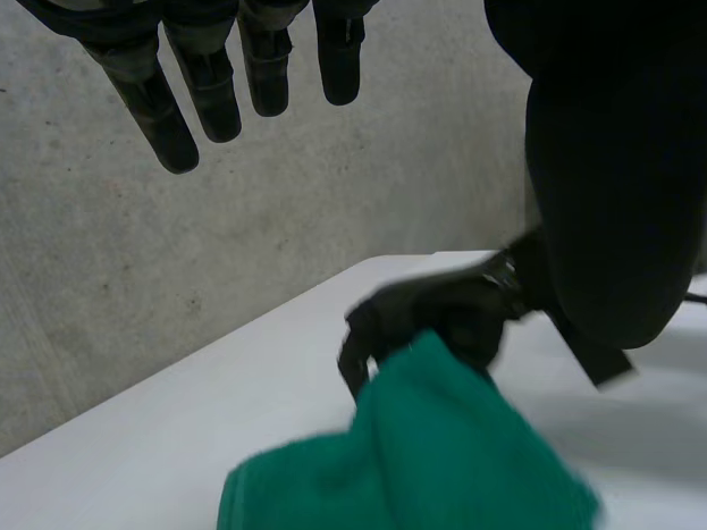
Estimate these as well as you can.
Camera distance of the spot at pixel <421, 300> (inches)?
I'd say 10.7 in.
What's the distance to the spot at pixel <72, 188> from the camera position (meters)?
Depth: 0.604 m.
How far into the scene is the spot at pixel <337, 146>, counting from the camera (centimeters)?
96.5 cm from the camera.
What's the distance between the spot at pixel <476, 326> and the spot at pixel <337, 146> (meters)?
roughly 0.765 m
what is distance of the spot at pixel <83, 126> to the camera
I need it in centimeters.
Roughly 61.3 cm.
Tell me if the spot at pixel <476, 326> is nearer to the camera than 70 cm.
Yes
